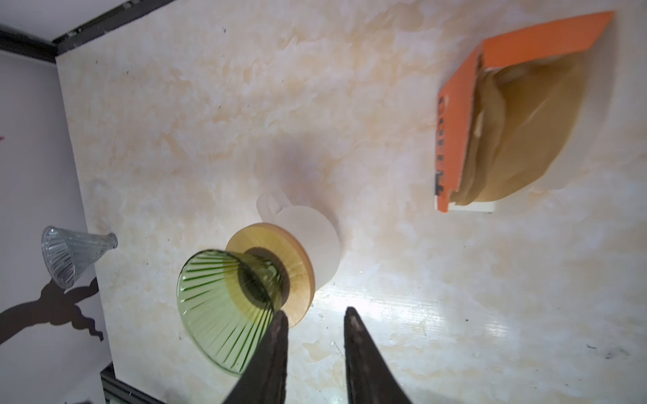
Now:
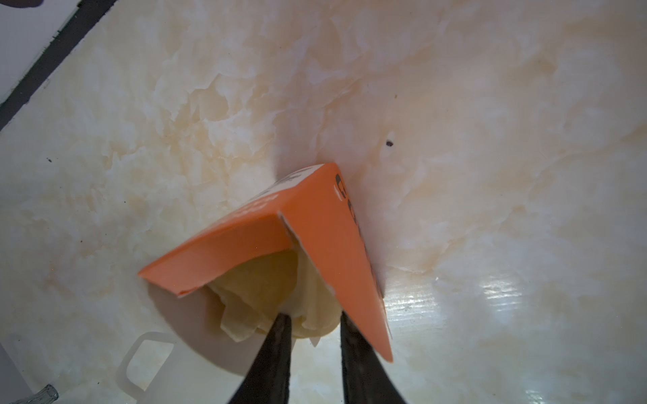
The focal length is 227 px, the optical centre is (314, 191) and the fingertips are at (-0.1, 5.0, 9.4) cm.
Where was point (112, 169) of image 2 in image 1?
[284, 51]
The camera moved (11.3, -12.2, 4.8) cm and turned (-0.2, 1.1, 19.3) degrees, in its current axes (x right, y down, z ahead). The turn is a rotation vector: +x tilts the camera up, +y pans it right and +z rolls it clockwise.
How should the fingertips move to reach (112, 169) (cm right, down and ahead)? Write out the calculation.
Same point in image 1: (284, 51)
Lens distortion: small
Corrected for the turn = (284, 51) rotated by (0.2, -1.1, -19.3) degrees = (234, 68)
Parallax in x = 234 − 112 = 122 px
Pixels from centre = 234 − 314 = -80 px
Depth = (focal length × move right − pixels from centre × move ahead) ÷ parallax = (227 × 11.3 − (-80) × 4.8) ÷ 122 = (2565.1 − (-384)) ÷ 122 = 2949.1 ÷ 122 = 24.2 cm
Right of the camera ≈ -21.6 cm
Down from the camera ≈ -2.2 cm
Offset = (right, down, depth) − fingertips = (-21.6, -2.2, 24.2) − (-0.1, 5.0, 9.4) = (-21.5, -7.2, 14.8) cm
Would the fingertips close on that exact spot? no
